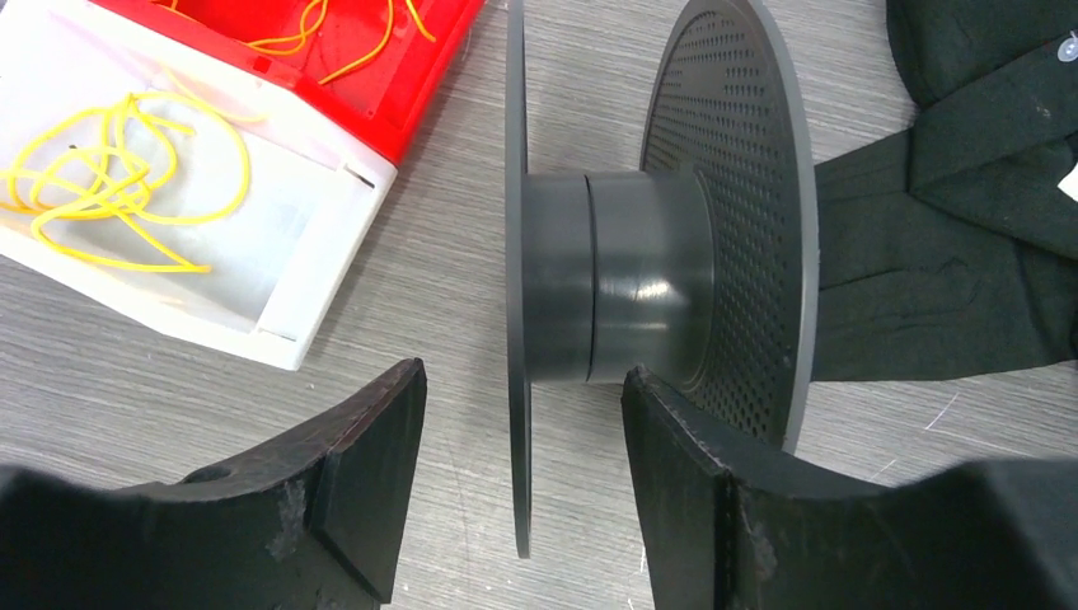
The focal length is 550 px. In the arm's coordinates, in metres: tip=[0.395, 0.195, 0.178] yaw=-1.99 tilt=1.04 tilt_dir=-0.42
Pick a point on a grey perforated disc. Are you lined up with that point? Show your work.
Grey perforated disc: at (727, 126)
Going straight down, the gripper lands at: (521, 378)
Offset right in the picture ≈ 0.063 m
Offset up in the picture ≈ 0.076 m
Picture right, in the arm's axes = (cos(yaw), sin(yaw)) = (cos(-1.99), sin(-1.99)) = (-0.407, -0.913)
Picture up, in the arm's axes = (-sin(yaw), cos(yaw)) = (0.913, -0.407)
Move = offset right × picture right + offset up × picture up = 0.063 × (-0.407, -0.913) + 0.076 × (0.913, -0.407) = (0.044, -0.088) m
Goal = tip + move = (0.395, 0.195) + (0.044, -0.088) = (0.439, 0.107) m
Distance to move = √(0.044² + (-0.088)²) = 0.098 m
Lined up (within 0.02 m)? 0.098 ≥ 0.02, so no
